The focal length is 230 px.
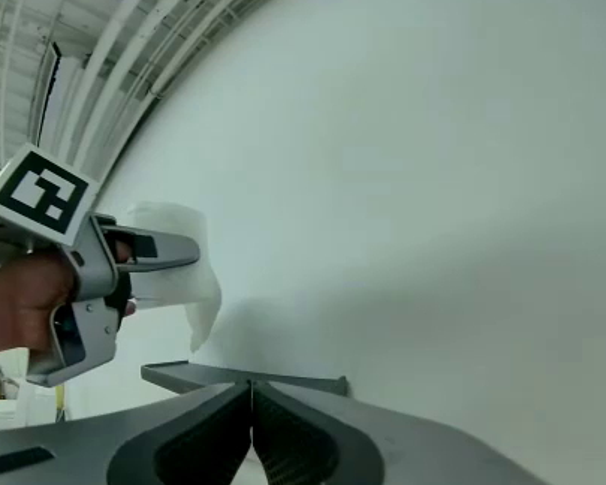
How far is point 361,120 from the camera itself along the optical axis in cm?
32.2

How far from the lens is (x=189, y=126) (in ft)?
2.407

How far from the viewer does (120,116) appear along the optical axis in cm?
128.9

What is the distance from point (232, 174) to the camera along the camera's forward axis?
0.457m

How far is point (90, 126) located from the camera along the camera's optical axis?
1162mm

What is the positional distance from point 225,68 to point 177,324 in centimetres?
92.9

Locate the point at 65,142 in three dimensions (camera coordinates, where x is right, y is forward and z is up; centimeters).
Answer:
(-190.3, 117.9, 92.7)

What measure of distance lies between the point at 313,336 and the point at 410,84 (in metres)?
0.370

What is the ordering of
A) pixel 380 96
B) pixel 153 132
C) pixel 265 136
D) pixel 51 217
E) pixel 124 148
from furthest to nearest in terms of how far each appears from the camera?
pixel 124 148 > pixel 153 132 > pixel 265 136 > pixel 380 96 > pixel 51 217

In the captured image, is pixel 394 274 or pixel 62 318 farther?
pixel 394 274

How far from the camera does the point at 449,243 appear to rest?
217 mm

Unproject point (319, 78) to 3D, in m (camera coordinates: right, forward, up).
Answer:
(0.045, 0.407, 0.320)

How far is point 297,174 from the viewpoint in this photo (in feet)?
1.167

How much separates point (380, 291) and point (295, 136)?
293mm

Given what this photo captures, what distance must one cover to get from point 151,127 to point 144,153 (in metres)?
0.254

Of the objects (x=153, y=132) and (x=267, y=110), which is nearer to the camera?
(x=267, y=110)

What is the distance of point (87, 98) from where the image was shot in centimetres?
103.3

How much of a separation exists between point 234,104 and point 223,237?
422 millimetres

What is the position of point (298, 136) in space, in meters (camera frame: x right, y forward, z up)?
(-0.003, 0.383, 0.183)

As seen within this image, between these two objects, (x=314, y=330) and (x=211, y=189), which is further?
(x=211, y=189)

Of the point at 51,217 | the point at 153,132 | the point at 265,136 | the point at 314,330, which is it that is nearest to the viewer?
the point at 51,217

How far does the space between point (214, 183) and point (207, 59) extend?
103.5cm

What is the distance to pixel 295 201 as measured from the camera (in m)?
0.338
